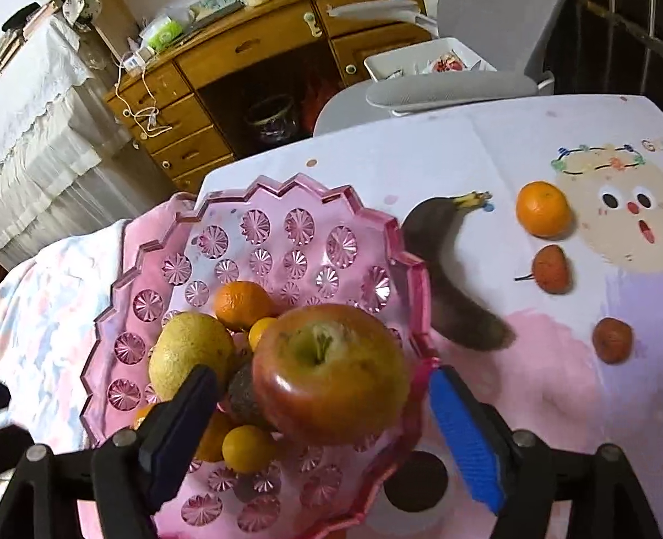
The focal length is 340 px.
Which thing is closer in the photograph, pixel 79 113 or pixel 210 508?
pixel 210 508

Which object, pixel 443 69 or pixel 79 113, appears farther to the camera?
pixel 79 113

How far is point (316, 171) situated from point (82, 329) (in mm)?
576

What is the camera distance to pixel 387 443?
0.462 feet

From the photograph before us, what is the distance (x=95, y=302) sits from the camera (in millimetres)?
563

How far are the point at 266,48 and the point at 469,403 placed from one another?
1.142 metres

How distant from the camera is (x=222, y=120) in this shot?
3.909ft

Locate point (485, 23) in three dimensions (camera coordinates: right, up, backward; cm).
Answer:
(30.0, 47.8, -47.4)

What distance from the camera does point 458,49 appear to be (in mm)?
645

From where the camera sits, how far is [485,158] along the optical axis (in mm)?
299

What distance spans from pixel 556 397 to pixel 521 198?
0.150 metres

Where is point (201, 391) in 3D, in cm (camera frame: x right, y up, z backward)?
(-4.2, -3.9, -9.8)

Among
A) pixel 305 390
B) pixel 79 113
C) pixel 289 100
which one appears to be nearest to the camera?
pixel 305 390

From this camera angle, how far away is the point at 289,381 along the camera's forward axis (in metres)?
0.122

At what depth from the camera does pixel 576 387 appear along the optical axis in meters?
0.172

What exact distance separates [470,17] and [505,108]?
1.300 feet

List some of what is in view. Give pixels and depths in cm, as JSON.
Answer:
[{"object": "dark banana", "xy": [462, 317], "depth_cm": 20.5}, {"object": "apple", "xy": [331, 373], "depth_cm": 12.1}, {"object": "orange", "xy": [543, 208], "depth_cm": 21.6}, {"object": "tablecloth", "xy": [488, 147], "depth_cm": 30.4}]

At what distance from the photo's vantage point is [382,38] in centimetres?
89.6
